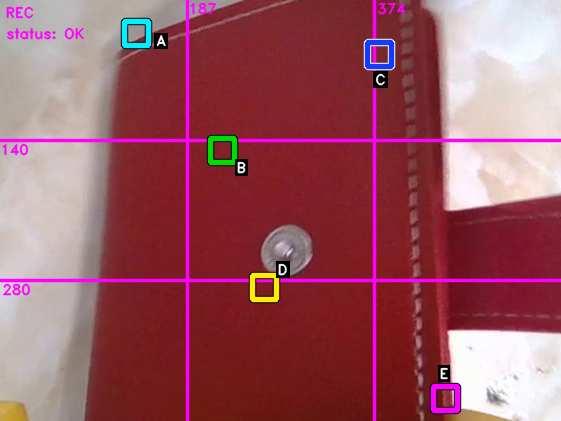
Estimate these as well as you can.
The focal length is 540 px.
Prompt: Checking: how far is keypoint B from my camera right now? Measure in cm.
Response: 10.9 cm

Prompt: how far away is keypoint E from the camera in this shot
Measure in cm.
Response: 8.9 cm

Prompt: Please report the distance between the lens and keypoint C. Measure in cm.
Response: 10.0 cm

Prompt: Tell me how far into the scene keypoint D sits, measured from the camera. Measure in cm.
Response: 10.0 cm

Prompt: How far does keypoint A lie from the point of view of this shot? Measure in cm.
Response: 14.4 cm

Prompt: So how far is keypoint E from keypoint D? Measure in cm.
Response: 3.6 cm

